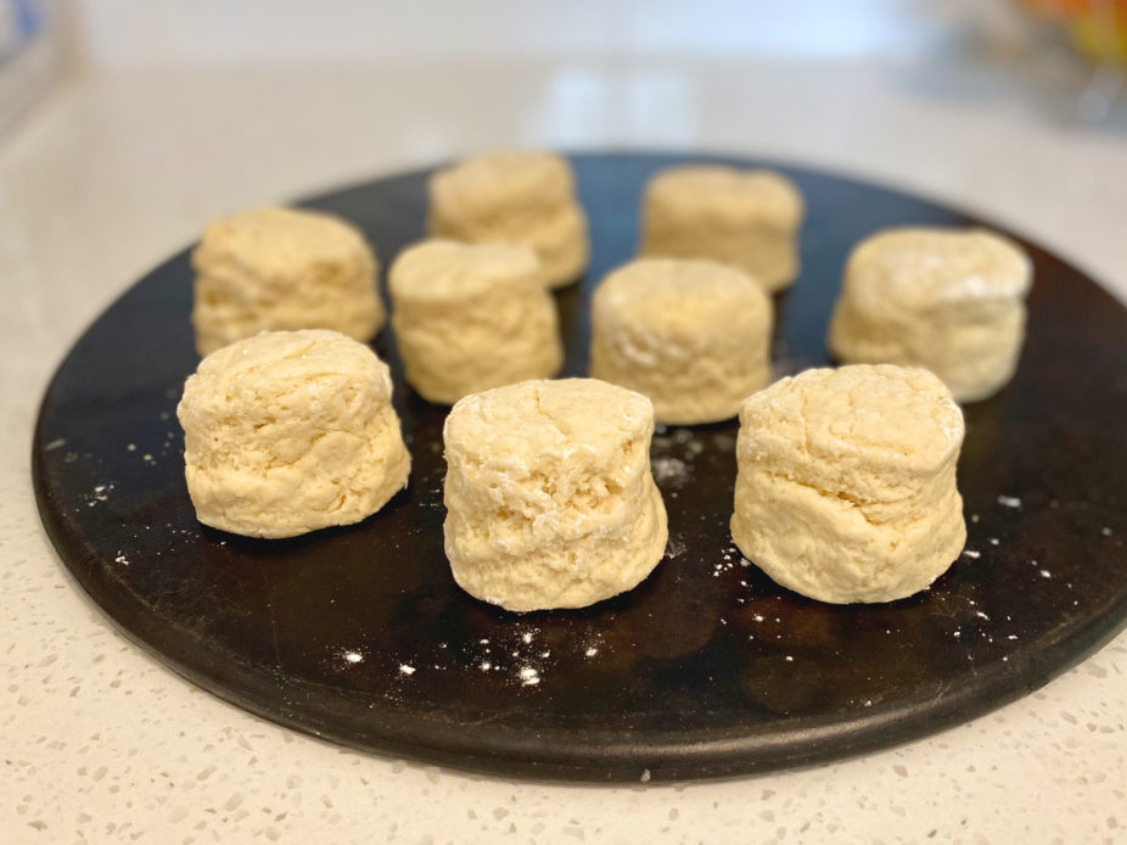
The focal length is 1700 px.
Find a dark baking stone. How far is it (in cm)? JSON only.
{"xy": [706, 606], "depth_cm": 45.1}
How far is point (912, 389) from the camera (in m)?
0.462
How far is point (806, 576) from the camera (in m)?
0.453
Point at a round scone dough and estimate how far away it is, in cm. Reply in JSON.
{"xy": [851, 482], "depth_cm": 44.4}
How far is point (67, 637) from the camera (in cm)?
44.5
